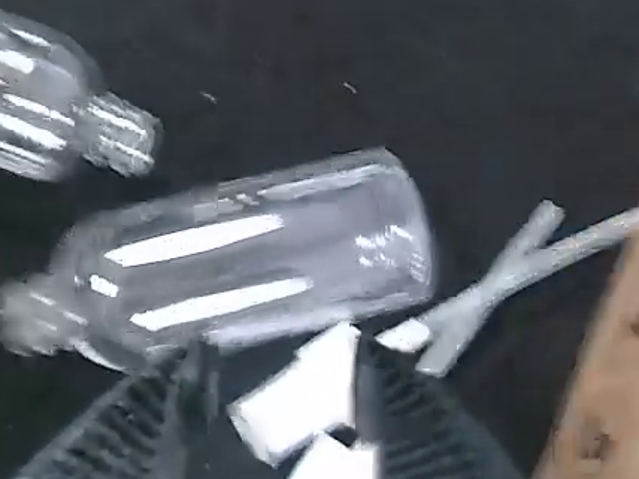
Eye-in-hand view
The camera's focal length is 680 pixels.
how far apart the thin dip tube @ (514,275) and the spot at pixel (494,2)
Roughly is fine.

~9 centimetres

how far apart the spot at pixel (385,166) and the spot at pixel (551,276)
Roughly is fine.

~7 centimetres

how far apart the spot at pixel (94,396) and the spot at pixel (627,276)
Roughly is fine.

~16 centimetres

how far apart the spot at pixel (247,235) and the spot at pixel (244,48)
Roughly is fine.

~8 centimetres

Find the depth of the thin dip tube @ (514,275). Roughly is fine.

~20 centimetres

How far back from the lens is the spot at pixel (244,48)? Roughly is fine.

~22 centimetres

